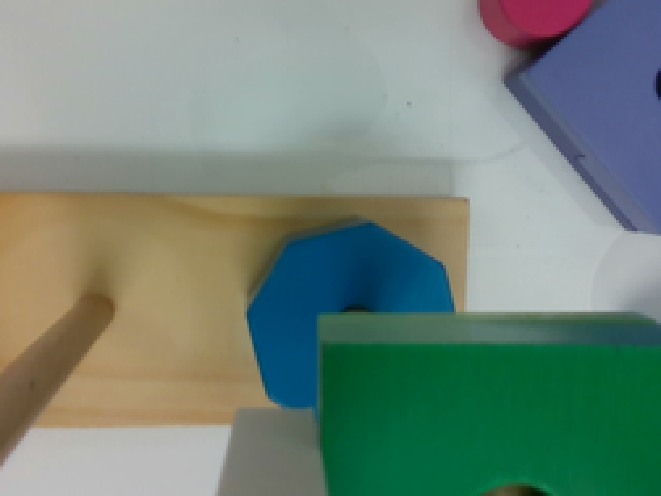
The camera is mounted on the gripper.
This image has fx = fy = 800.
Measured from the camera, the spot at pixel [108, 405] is 29.4cm away.
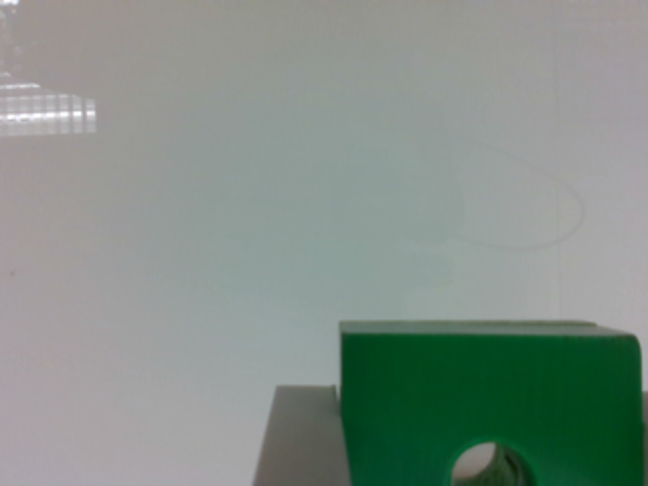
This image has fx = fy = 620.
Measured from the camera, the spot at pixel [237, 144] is 37.6cm away.
